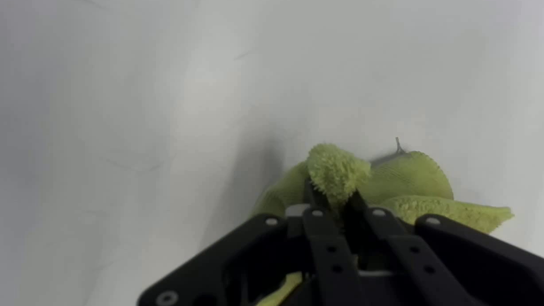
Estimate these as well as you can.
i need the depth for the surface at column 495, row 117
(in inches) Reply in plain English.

The depth of the surface at column 495, row 117 is 9.1 inches.

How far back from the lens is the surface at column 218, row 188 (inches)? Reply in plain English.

The camera depth at the surface at column 218, row 188 is 8.5 inches.

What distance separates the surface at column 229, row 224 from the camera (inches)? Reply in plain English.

The range from the camera to the surface at column 229, row 224 is 8.6 inches.

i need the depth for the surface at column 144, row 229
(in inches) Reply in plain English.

The camera is separated from the surface at column 144, row 229 by 8.4 inches.

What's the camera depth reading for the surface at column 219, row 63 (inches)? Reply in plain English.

The distance between the lens and the surface at column 219, row 63 is 8.4 inches.

